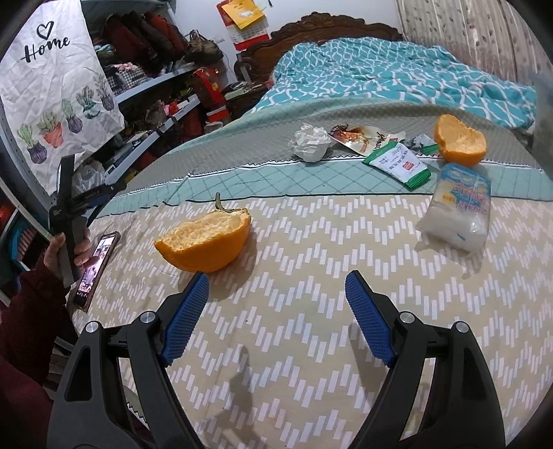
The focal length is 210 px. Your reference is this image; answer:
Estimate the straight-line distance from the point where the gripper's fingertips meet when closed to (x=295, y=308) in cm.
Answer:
4.6

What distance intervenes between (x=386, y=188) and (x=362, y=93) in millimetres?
425

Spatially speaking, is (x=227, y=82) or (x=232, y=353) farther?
(x=227, y=82)

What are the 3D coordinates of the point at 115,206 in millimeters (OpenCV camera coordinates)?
(-439, -45, 462)

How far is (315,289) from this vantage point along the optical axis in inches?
6.53

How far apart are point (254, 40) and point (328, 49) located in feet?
2.598

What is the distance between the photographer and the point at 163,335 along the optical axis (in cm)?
6.4

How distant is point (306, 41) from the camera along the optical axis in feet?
4.898

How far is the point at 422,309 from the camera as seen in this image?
0.122 m

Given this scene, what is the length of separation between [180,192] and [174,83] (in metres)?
1.858

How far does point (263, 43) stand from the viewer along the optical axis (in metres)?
1.580

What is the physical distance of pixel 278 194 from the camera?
0.270 m

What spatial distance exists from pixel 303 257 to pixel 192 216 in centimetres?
18.4

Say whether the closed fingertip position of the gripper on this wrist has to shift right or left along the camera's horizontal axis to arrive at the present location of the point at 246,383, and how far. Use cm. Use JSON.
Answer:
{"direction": "left", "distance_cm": 2.3}

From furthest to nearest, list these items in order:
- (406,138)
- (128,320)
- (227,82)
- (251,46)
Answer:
(227,82) > (251,46) > (406,138) > (128,320)

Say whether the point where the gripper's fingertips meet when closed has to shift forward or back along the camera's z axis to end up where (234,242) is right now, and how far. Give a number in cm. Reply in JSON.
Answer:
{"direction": "forward", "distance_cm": 5.4}

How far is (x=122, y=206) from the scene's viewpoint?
1.444 ft

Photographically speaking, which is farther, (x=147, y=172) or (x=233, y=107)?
(x=233, y=107)

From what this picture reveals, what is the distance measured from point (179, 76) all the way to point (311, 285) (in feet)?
7.165

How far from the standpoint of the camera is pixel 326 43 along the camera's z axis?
1429mm

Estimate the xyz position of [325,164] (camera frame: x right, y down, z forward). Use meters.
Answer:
(0.070, -0.083, 0.291)

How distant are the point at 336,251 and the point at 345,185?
97 millimetres

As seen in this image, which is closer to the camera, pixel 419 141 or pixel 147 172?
pixel 419 141

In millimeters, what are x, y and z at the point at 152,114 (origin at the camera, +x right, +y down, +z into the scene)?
(-865, -757, 1168)

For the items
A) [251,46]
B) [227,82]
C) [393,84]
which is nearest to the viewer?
[393,84]

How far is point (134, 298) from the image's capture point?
213 millimetres

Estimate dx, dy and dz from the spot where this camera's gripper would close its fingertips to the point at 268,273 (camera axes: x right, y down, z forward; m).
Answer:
(-0.009, 0.010, 0.062)
